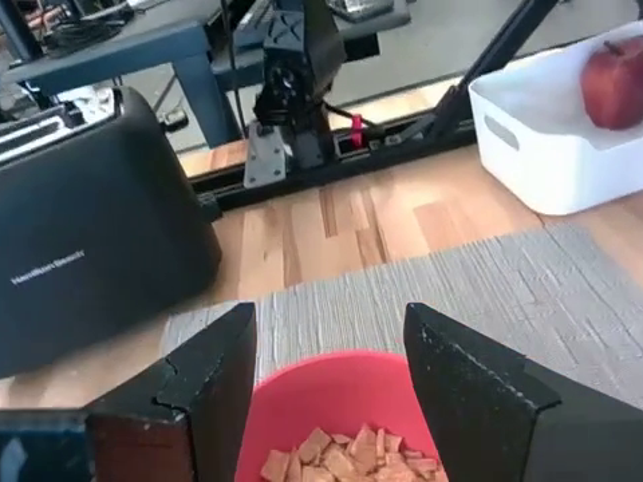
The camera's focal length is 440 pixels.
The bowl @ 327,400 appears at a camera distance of 9.6 inches.
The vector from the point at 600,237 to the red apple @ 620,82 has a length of 6.4 inches.
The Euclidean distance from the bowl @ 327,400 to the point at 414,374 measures 6.2 inches.
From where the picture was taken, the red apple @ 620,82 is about 16.0 inches away.
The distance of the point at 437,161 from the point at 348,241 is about 5.7 inches.
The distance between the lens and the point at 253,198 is 19.6 inches.
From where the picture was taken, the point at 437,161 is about 18.8 inches away.
